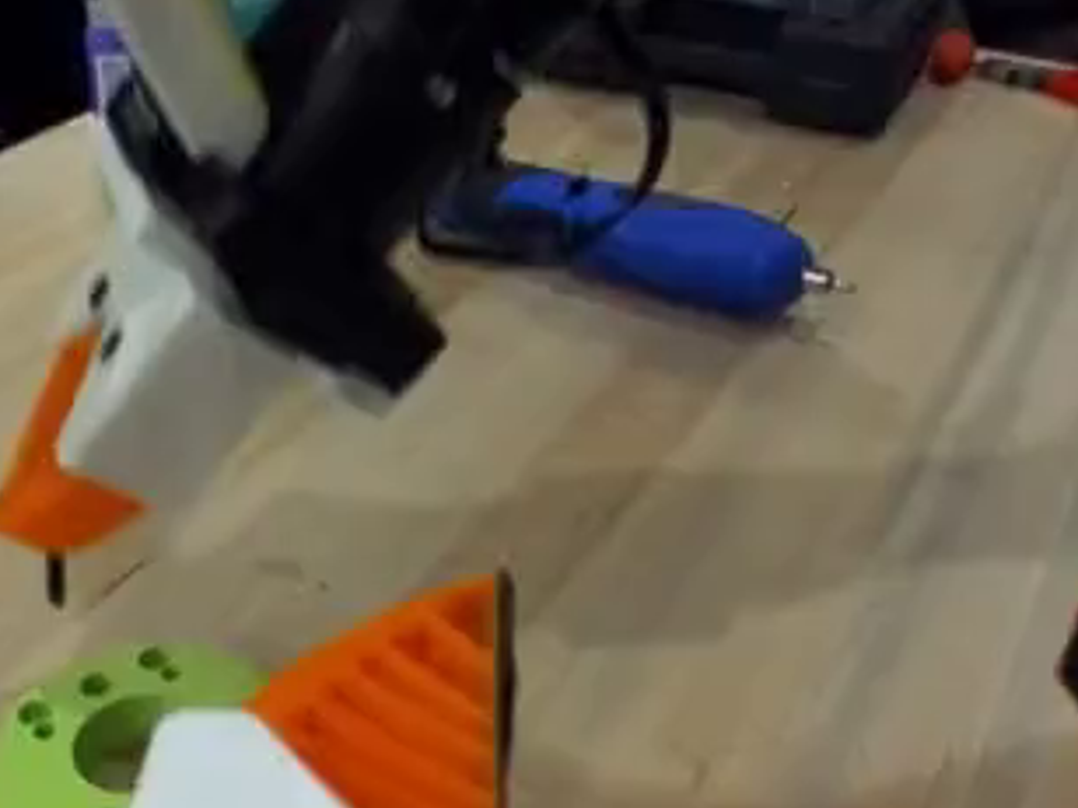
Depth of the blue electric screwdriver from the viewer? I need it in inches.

22.8

